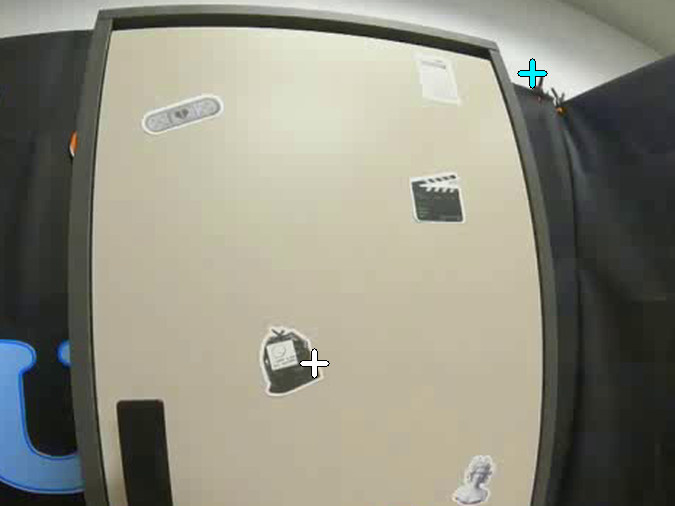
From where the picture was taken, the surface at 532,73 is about 48.2 inches away.
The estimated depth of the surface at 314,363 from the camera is 12.5 inches.
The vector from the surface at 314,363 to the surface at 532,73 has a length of 50.9 inches.
